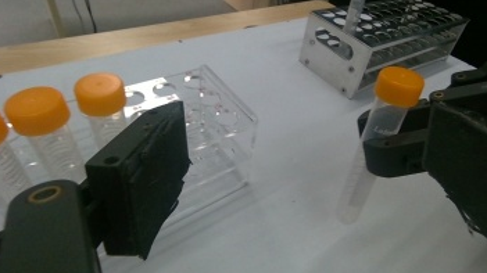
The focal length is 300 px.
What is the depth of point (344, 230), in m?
0.235
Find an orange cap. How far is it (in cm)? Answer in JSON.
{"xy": [36, 108], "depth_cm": 12.2}
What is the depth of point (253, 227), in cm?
22.6
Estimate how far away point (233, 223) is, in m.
0.226
